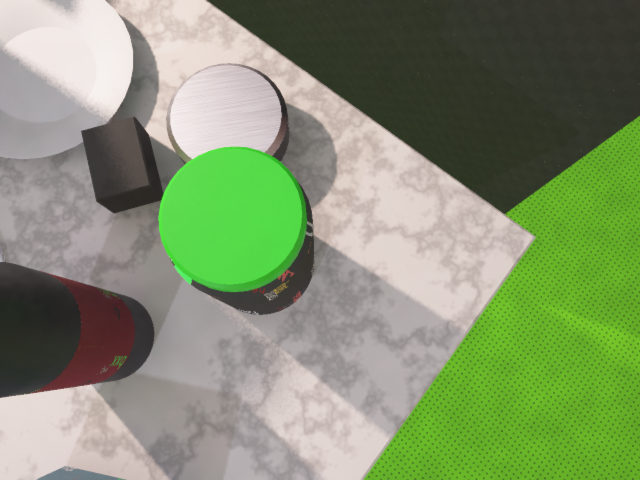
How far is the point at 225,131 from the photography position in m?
0.358

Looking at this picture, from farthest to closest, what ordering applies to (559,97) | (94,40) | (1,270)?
1. (559,97)
2. (94,40)
3. (1,270)

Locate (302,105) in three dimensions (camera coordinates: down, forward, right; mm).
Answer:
(-103, 400, -13)

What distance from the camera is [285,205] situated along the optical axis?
243 millimetres

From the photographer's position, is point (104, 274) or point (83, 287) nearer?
point (83, 287)

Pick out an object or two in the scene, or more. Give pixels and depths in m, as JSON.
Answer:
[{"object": "block", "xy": [122, 165], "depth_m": 0.354}, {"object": "jar", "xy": [239, 229], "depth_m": 0.240}]

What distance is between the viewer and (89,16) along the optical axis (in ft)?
1.319

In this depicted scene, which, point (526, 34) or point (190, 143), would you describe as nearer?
point (190, 143)

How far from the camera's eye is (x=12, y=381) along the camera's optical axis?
0.712ft

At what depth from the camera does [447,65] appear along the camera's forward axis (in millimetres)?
505

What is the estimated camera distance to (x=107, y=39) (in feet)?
1.307

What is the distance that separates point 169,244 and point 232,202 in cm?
3.5

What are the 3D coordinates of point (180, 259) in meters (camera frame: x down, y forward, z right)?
(0.009, 0.237, -0.064)

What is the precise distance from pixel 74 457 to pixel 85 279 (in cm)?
11.9

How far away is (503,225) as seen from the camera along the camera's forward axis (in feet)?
1.250

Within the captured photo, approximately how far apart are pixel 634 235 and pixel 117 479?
3.689 ft

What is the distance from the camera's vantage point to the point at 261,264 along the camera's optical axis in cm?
23.7

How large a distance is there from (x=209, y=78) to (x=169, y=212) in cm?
16.0
